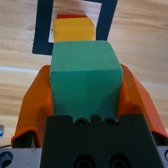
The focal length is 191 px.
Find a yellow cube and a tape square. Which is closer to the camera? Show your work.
Yellow cube: pixel (74, 30), depth ≈ 17.9 cm
Tape square: pixel (43, 15), depth ≈ 25.0 cm
Compare the depths: 17.9 < 25.0
Answer: yellow cube
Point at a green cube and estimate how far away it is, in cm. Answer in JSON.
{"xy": [86, 76], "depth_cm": 10.7}
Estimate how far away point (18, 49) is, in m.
0.27
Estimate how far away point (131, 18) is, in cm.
26.0
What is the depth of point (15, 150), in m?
0.08
